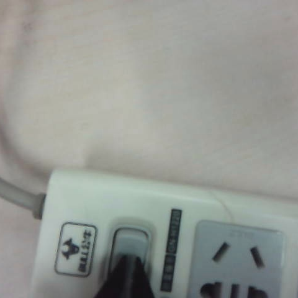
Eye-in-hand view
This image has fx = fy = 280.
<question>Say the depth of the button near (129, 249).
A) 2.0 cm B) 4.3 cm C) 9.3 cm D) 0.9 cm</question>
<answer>C</answer>
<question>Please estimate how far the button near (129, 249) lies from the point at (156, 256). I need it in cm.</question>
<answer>0.9 cm.</answer>
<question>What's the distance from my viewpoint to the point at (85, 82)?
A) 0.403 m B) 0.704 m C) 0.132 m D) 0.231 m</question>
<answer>C</answer>
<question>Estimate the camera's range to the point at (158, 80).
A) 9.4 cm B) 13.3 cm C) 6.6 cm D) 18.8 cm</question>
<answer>B</answer>
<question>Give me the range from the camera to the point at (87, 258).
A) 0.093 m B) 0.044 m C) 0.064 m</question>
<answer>A</answer>
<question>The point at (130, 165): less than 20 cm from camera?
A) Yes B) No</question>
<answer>A</answer>
